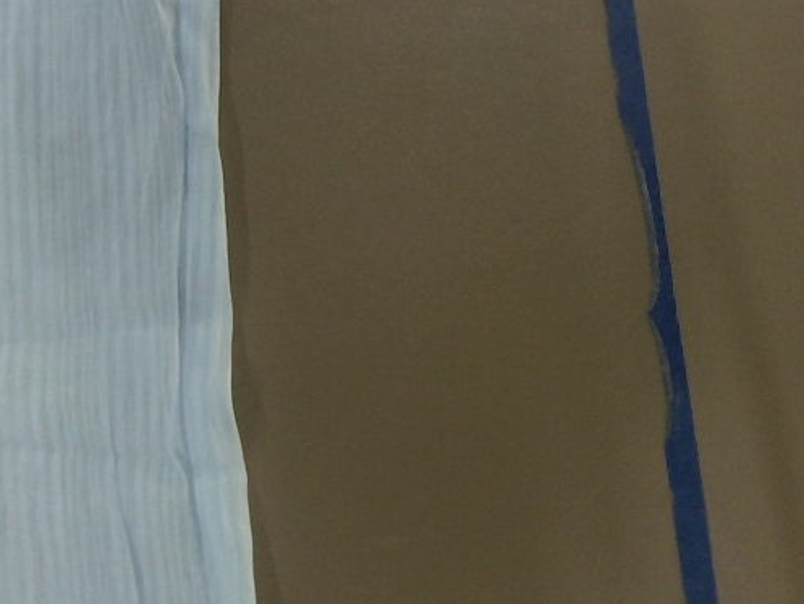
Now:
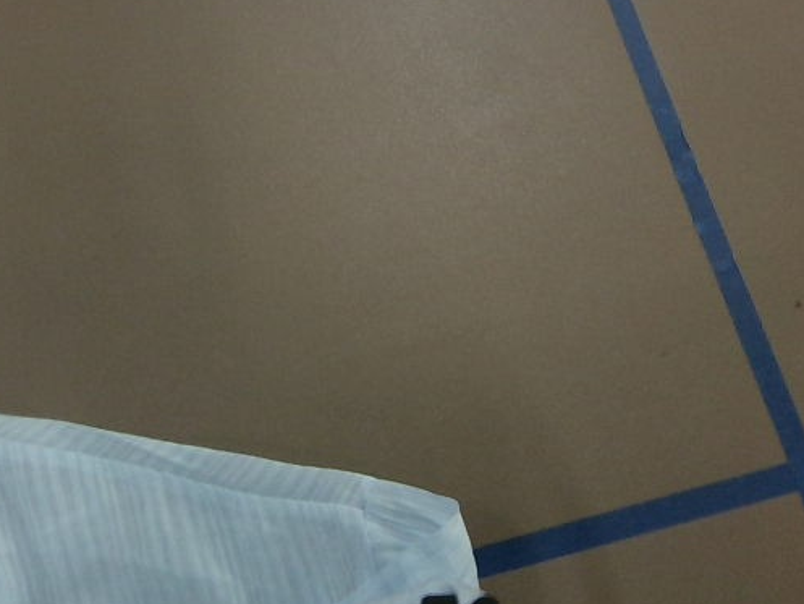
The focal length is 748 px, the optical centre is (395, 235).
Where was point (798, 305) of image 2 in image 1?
out of view
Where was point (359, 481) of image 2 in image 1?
out of view
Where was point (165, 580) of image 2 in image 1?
out of view
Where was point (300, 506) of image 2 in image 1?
out of view
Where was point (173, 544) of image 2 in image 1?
out of view
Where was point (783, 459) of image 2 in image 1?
out of view
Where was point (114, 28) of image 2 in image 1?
out of view
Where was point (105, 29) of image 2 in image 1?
out of view
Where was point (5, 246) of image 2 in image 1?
out of view
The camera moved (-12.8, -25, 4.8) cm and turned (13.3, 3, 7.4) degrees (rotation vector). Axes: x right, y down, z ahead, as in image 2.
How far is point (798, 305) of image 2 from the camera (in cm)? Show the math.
In image 1: out of view, so can't triangulate
Depth by eye ≈ 28.2 cm
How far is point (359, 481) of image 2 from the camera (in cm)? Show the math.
In image 1: out of view, so can't triangulate
Depth by eye ≈ 26.6 cm
